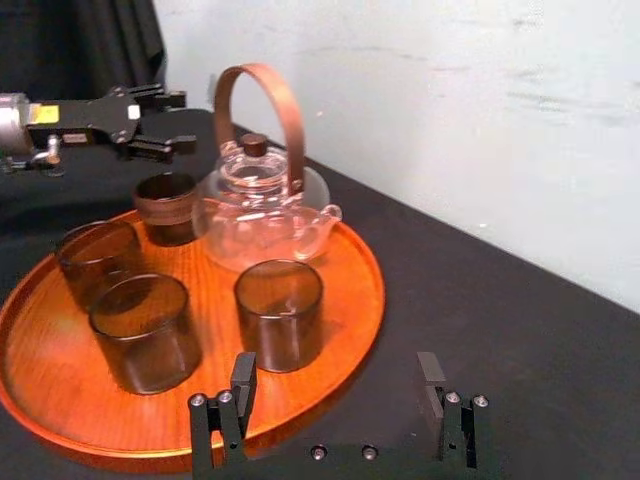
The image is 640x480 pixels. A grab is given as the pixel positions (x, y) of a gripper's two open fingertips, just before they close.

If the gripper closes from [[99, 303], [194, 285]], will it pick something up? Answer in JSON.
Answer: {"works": false, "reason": "slips"}

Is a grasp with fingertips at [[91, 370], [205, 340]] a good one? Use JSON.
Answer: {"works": true}

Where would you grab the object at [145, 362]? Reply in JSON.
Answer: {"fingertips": [[83, 355], [207, 311]]}

